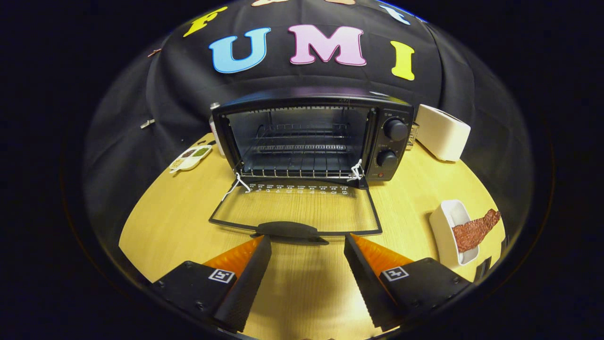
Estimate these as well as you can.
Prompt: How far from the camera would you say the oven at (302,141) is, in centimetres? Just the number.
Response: 36.9

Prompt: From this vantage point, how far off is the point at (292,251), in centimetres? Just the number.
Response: 19.0

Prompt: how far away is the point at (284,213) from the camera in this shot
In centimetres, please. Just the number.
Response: 24.9

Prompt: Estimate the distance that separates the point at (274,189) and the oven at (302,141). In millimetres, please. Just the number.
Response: 153

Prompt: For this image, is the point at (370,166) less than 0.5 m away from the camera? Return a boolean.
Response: true

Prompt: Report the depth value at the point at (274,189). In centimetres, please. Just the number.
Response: 30.0

